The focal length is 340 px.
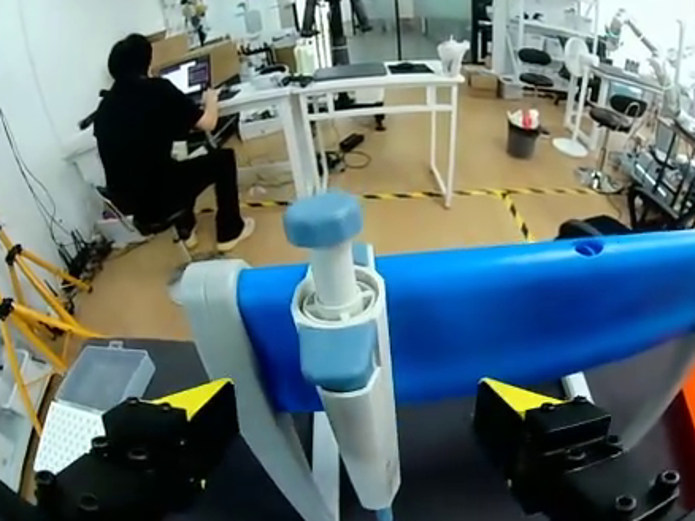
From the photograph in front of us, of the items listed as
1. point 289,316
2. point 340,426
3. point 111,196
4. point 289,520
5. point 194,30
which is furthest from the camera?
point 194,30

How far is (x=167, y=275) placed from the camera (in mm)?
1694

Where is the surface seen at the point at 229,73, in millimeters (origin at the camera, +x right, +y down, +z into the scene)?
(-1164, -1825, 2793)

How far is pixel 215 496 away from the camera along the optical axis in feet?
0.877

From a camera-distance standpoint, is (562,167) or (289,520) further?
(562,167)

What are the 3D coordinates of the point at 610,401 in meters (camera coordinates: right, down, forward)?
(0.308, 0.166, 0.281)

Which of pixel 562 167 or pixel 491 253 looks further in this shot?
pixel 562 167

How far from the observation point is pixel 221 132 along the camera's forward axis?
112.93 inches

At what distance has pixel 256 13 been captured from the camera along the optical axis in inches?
145.81

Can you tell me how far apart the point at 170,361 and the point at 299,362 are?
1.184ft

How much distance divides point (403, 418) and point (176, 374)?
0.940ft

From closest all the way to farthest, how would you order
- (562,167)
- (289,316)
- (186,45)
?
(289,316), (562,167), (186,45)

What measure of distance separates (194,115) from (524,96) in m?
3.754

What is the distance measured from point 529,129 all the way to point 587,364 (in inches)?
95.10

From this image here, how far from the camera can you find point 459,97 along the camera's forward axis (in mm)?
3289

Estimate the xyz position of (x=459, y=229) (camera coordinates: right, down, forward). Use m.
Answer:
(0.590, -0.163, 1.708)

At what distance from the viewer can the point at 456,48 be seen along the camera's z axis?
123.0 centimetres

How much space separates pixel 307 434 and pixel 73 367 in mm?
349

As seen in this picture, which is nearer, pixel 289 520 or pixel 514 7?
pixel 289 520

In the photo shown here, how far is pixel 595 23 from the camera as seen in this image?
100.56 inches

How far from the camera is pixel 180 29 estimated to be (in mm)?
3009

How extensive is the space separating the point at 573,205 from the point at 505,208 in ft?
1.671

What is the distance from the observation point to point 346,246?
3.15 inches
